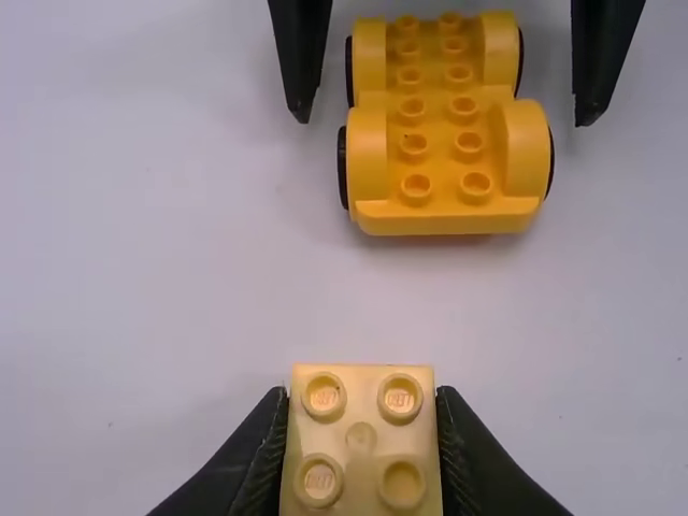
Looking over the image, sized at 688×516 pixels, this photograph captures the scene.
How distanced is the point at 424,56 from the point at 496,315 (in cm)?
9.4

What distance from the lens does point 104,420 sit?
0.113 m

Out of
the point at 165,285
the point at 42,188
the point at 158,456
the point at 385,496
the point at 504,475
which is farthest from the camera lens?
the point at 42,188

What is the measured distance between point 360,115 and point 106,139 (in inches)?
4.55

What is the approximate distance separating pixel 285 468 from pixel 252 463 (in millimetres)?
23

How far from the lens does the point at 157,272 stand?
5.36 inches

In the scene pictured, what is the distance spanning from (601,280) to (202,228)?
12.8 centimetres

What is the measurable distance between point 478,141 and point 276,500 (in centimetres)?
10.7

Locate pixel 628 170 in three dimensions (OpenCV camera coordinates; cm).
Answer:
(9.4, -3.1, 14.3)

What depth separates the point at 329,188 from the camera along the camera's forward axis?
149 millimetres

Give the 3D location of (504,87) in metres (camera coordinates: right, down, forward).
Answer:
(0.051, -0.058, 0.139)

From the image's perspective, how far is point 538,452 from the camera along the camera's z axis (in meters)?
0.101

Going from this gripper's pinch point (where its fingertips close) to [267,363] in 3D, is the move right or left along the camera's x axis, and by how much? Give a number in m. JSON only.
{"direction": "left", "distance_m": 0.025}

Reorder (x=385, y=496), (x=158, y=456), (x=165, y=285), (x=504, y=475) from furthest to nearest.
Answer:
(x=165, y=285), (x=158, y=456), (x=385, y=496), (x=504, y=475)

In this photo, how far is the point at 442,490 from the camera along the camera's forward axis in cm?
8.2

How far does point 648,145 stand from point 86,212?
0.669 feet

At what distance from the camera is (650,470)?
97mm

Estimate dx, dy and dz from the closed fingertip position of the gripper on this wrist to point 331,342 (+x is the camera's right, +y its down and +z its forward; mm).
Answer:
(-7, -12, 25)

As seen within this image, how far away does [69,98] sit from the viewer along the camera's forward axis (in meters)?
0.189

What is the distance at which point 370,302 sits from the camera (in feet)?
0.410

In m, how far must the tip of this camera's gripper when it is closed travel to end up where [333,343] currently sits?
0.028

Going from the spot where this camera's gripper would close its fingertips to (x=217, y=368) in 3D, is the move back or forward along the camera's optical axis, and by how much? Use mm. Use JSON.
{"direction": "forward", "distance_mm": 23}

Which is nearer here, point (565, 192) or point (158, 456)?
point (158, 456)

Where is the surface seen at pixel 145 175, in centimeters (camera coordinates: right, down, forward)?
(-7.9, -3.3, 15.9)

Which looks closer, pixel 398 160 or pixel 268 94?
pixel 398 160

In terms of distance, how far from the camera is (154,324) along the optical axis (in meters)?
0.127
